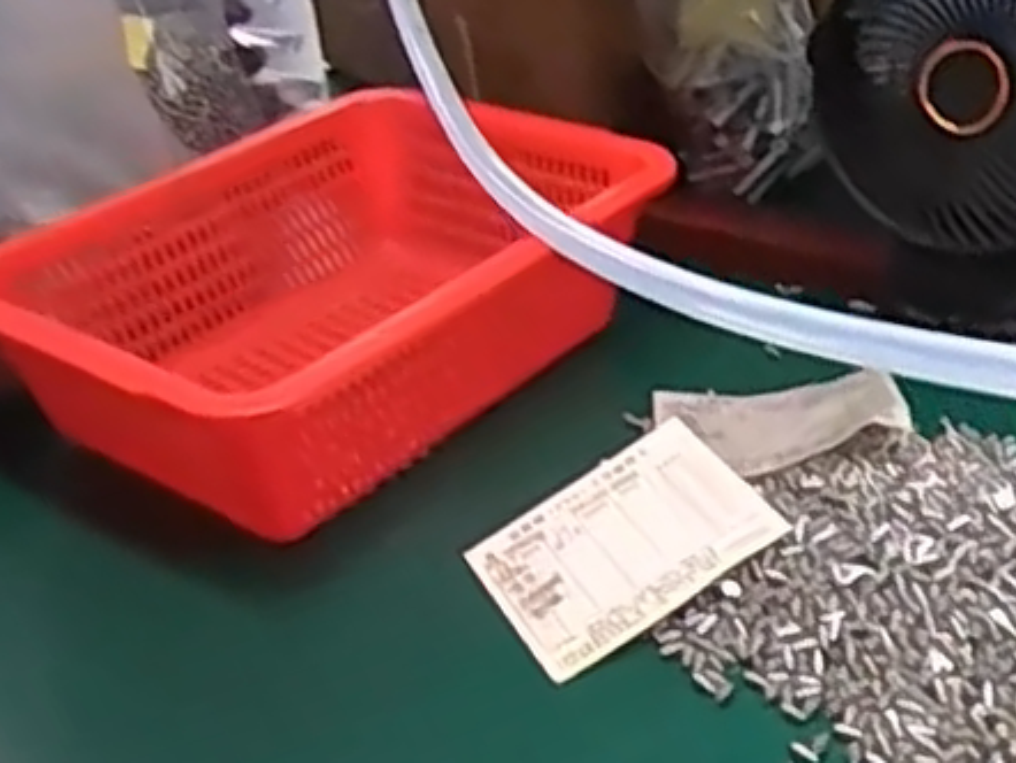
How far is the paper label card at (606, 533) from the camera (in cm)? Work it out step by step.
Edge pixels: (509, 622), (734, 471)
Real size ~ 11.1 cm
Size in pixels = sqrt((734 - 509)**2 + (622 - 471)**2) = 271 px
Focal length ~ 1420 px
Distance from the camera = focal length * real size / size in pixels = 1420 * 11.1 / 271 = 58.2 cm
